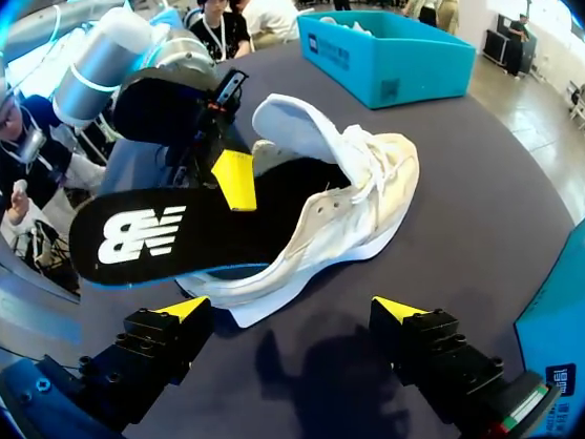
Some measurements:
Depth of the point at column 275, row 101 from the viewer?
A. 0.061 metres
B. 0.031 metres
C. 0.121 metres
D. 0.016 metres
C
If I'm looking through this camera, how far away is the point at column 343, row 68?
A. 0.359 metres
B. 0.197 metres
A
So how far away from us is the shoe at column 361, row 188 in this picture?
A. 0.090 metres
B. 0.150 metres
B
depth check: the point at column 448, row 187 beyond the point at column 333, row 356?
A. No
B. Yes
B
Does the point at column 459, row 121 appear closer to the camera than the point at column 288, row 64 in this picture?
A. Yes
B. No
A
How far away does the point at column 451, row 151 sit from the point where this was shot?
A. 0.603 metres
B. 1.304 metres
C. 0.279 metres
C
The shoe at column 361, row 188 to the point at column 343, row 68, how far?
A. 0.162 metres
B. 0.770 metres
C. 0.074 metres
D. 0.353 metres
D
